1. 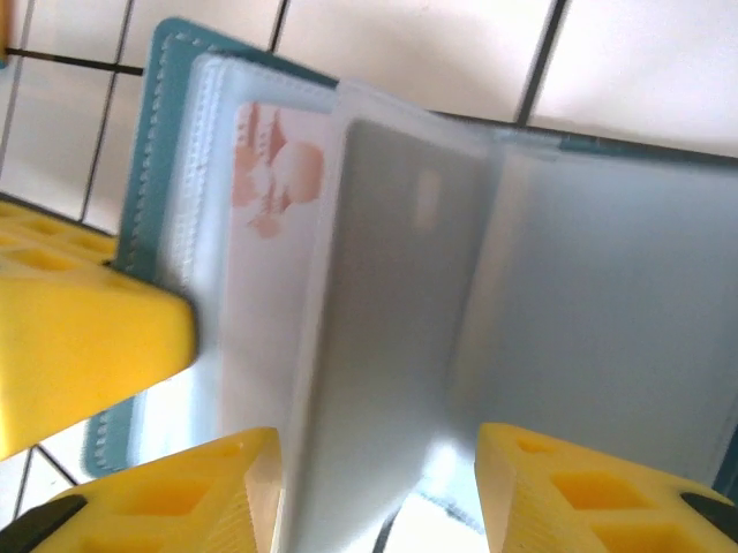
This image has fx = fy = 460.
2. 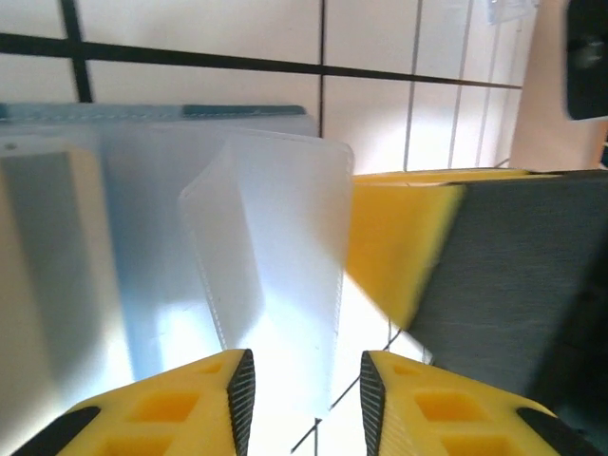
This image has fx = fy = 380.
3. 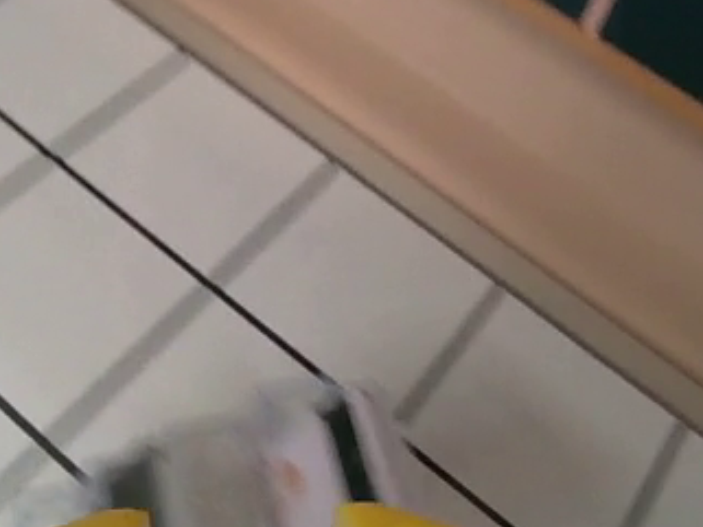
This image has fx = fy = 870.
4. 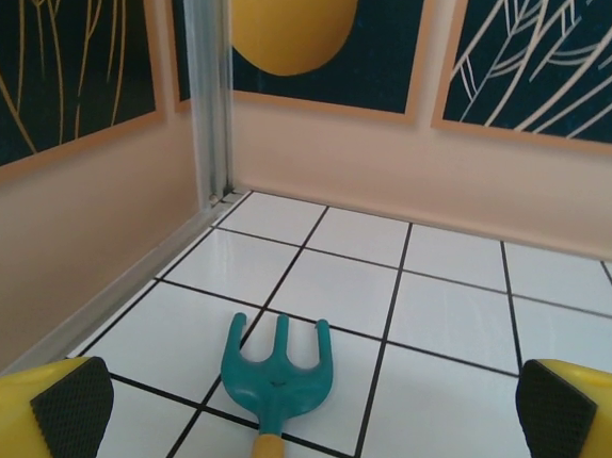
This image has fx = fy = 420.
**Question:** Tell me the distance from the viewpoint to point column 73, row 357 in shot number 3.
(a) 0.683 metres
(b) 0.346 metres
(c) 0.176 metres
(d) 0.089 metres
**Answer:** b

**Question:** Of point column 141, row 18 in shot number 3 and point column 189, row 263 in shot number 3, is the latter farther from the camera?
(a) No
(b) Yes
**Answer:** a

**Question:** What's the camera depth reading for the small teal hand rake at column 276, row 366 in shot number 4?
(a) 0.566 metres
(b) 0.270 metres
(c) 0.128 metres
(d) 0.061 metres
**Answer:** b

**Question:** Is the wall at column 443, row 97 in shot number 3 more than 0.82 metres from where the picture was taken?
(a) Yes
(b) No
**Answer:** b

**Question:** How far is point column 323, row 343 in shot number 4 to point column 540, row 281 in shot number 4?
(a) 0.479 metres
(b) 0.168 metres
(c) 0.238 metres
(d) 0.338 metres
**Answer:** c

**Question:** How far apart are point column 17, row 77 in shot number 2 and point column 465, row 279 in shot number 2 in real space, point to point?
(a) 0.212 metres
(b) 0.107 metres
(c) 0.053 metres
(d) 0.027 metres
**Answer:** b

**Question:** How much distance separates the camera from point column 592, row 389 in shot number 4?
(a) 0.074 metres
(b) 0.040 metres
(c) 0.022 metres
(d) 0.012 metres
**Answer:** a

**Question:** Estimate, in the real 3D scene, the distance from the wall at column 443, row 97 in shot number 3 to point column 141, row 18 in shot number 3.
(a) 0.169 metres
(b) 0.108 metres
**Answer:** a

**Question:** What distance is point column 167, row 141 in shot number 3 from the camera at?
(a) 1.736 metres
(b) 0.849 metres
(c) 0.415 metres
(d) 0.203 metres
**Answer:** c

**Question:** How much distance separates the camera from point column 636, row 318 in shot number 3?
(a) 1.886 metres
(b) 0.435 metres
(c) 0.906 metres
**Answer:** b

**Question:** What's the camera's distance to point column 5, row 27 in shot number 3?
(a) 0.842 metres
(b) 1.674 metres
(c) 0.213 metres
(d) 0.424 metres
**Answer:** d

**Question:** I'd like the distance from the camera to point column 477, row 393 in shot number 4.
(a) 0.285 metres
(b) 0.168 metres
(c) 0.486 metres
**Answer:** a

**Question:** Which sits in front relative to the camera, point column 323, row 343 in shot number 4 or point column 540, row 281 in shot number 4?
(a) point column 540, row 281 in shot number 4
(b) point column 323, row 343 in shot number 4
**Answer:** b

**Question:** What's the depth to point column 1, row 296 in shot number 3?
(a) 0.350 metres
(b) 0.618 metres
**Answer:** a

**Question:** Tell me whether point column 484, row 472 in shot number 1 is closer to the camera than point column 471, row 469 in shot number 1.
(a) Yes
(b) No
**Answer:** a

